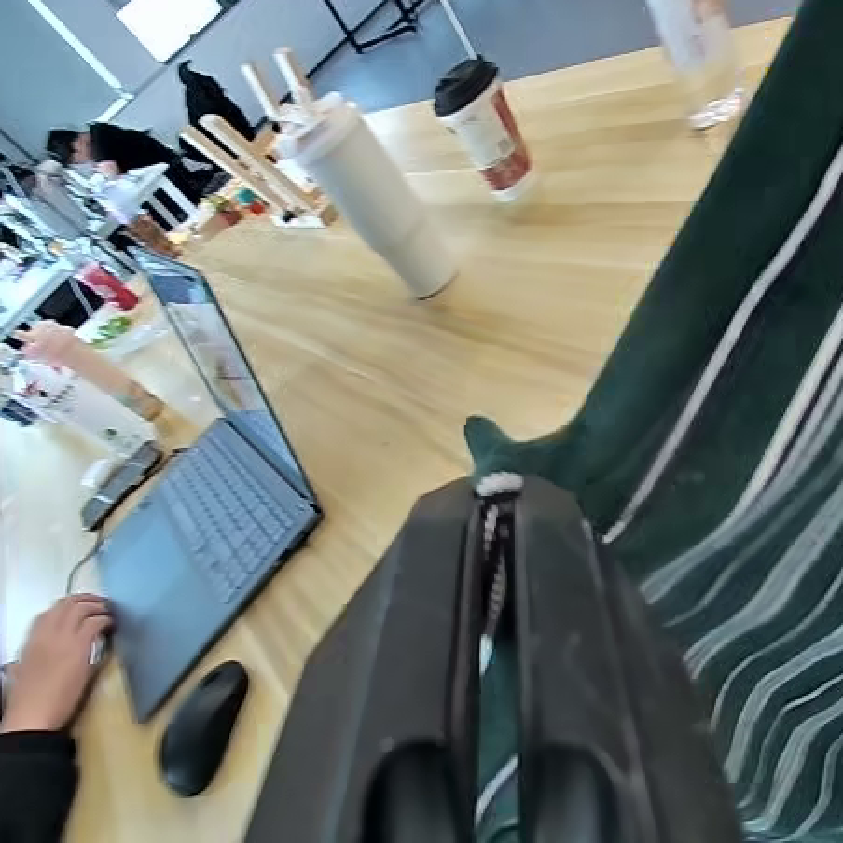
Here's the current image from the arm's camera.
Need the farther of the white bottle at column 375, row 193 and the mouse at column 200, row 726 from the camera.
The white bottle
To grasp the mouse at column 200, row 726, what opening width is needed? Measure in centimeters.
5.1cm
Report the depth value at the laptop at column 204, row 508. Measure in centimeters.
64.0cm
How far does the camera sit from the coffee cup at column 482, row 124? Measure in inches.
24.0in
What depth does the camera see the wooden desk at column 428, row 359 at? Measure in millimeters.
590mm
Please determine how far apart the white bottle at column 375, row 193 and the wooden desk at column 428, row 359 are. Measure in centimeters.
17.5cm
